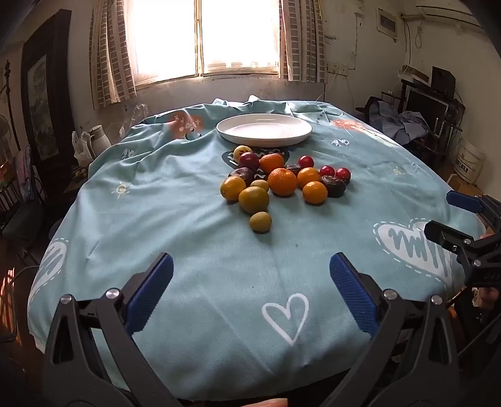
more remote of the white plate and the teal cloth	The white plate
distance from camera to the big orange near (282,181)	0.28 m
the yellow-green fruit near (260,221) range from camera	0.24 m
